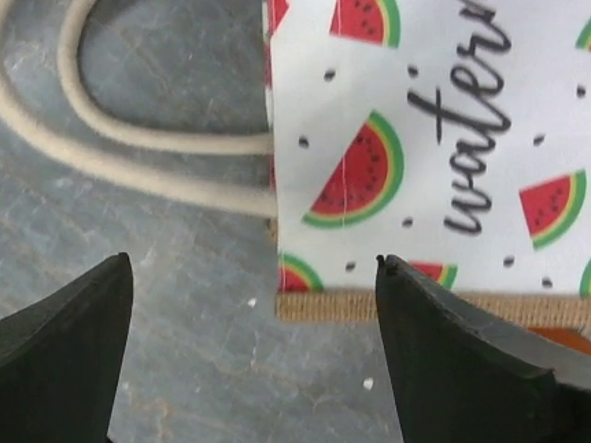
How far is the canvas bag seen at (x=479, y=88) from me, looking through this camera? About 7.5 inches.
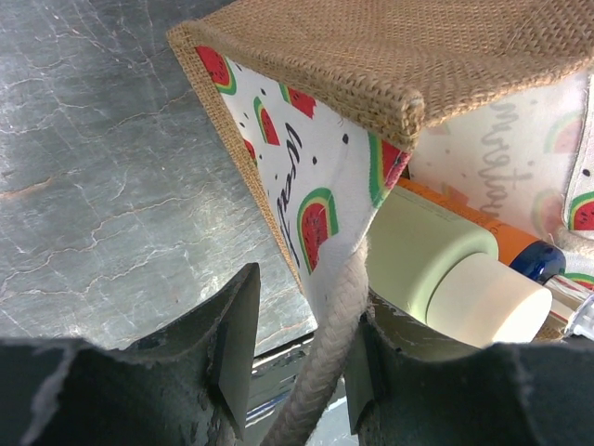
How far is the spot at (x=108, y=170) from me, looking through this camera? About 7.4 inches.
